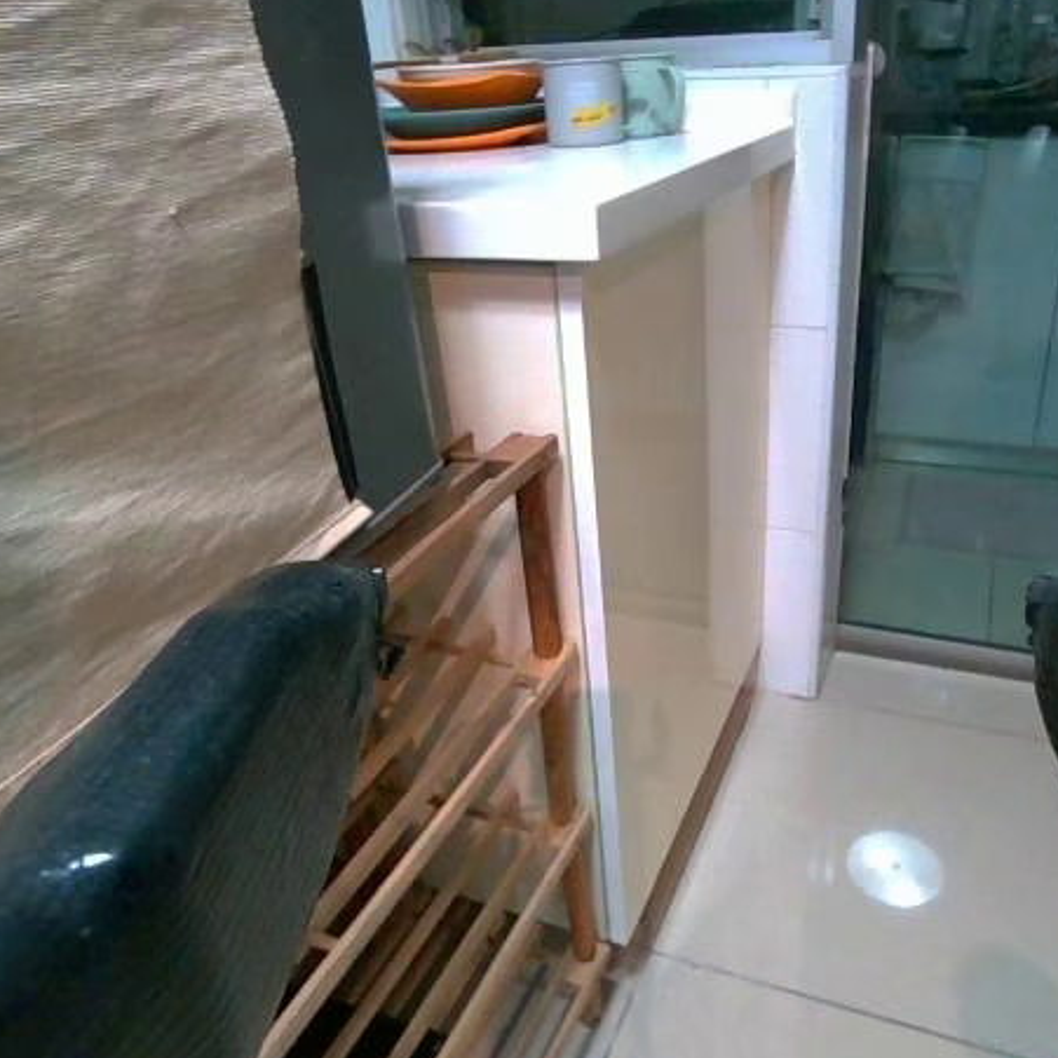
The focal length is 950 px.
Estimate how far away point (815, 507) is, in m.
1.192
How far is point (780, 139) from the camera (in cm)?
97.5
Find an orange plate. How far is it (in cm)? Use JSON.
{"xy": [510, 87], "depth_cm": 93.0}
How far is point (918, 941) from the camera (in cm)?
99.9
